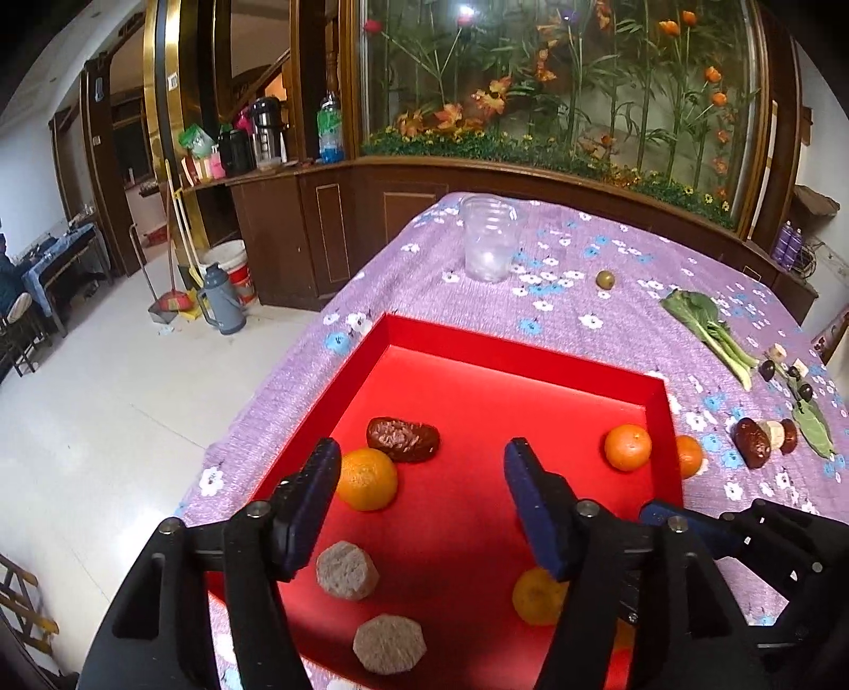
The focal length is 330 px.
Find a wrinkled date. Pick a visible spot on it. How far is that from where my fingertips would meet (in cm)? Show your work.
Where the fingertips would meet: at (422, 442), depth: about 13.1 cm
Wrinkled date: at (405, 441), depth: about 18.3 cm
Forward = object depth - fingertip depth = 18.3 - 13.1 = 5.2 cm
Right of the fingertips: about -1.0 cm
Down from the fingertips: about 1.4 cm
Total distance = sqrt(forward^2 + right^2 + down^2) = sqrt(5.2^2 + (-1.0)^2 + 1.4^2) = 5.5 cm
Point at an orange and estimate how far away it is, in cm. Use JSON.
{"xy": [366, 485], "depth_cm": 15.8}
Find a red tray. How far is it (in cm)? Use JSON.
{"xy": [449, 552], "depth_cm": 15.3}
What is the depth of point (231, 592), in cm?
4.4
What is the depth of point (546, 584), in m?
0.11
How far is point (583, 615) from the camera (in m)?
0.04
